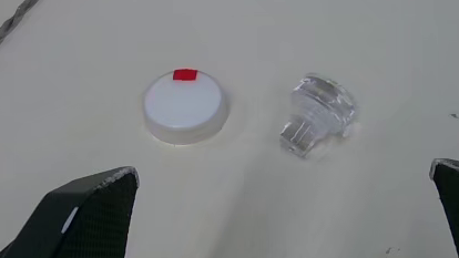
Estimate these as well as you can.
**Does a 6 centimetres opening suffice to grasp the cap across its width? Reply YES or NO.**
YES.

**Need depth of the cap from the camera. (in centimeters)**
Roughly 20.8 centimetres.

